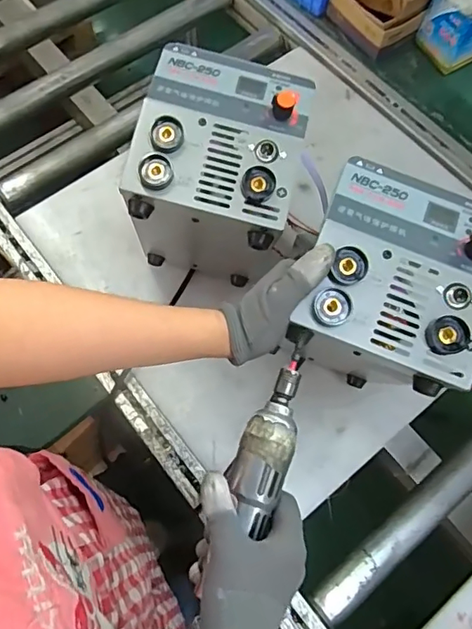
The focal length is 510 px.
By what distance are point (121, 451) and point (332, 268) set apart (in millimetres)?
977

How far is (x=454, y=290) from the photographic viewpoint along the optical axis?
1.413 feet

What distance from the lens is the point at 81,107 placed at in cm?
114.3

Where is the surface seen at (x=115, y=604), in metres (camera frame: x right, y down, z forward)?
(-0.106, 0.251, 0.437)

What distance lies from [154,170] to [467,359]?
1.019 feet

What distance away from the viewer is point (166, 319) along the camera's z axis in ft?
1.353

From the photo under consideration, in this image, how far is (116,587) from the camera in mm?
449

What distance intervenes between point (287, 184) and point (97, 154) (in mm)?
466

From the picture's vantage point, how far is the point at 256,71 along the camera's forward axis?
50.8cm

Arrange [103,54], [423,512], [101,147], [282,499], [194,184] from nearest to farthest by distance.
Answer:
[282,499] < [194,184] < [423,512] < [101,147] < [103,54]

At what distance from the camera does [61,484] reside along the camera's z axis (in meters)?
0.503

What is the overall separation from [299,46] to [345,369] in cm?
61.7

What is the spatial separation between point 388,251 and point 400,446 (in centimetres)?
57.5

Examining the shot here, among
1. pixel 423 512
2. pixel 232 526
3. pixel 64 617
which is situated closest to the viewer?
pixel 64 617

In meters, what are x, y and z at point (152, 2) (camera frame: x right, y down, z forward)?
(-0.180, -0.663, 1.076)

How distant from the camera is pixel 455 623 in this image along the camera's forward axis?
60.0 centimetres

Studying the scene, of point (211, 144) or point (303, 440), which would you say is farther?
point (303, 440)

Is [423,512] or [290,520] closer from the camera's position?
[290,520]

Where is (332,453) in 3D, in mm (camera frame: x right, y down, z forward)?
(121, 178, 658)

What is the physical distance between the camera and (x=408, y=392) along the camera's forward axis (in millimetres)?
699

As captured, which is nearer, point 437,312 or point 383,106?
point 437,312

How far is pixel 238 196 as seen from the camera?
18.45 inches

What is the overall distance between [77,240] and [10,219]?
4.36 inches
